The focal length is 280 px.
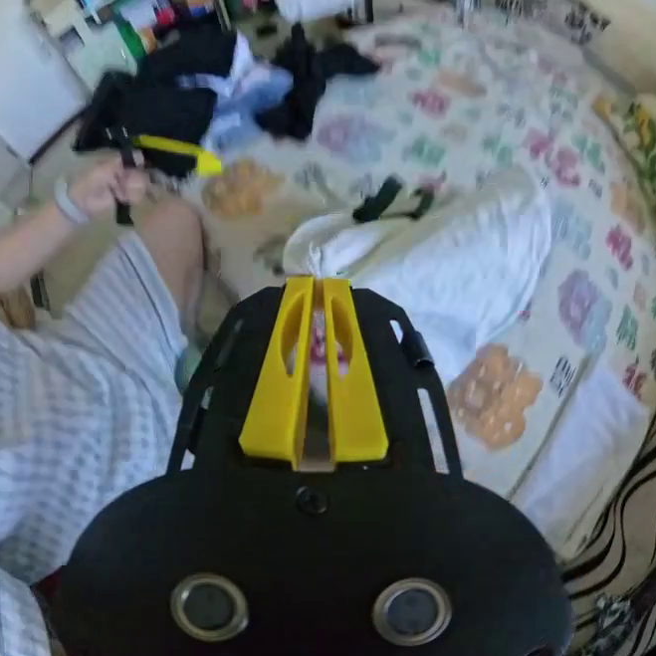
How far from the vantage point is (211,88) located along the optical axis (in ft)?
1.583

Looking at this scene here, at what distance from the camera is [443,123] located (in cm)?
61.5

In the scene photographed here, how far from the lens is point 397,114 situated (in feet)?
2.069

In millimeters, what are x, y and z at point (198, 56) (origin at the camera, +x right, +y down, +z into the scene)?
(-310, -628, 413)

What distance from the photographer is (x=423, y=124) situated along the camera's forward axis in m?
0.617

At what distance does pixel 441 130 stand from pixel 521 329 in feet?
1.841

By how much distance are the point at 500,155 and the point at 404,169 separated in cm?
29.8

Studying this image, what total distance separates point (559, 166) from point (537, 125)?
0.598 feet

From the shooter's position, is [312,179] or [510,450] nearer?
[510,450]

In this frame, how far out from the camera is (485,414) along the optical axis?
1.554ft

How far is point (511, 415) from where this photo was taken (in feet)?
1.540

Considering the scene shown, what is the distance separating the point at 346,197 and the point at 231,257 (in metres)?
0.292

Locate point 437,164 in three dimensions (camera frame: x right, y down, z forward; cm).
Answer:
(27.6, -39.4, 58.5)

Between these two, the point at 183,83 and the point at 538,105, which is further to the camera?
the point at 538,105

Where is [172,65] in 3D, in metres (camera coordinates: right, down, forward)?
(-0.374, -0.608, 0.408)

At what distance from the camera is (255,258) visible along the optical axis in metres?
0.571

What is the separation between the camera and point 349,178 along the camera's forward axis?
23.24 inches

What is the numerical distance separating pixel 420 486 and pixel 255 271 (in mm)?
562

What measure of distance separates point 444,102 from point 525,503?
1.057 m

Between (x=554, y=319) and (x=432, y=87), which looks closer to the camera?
(x=554, y=319)

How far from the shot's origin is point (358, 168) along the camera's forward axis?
1.952 feet
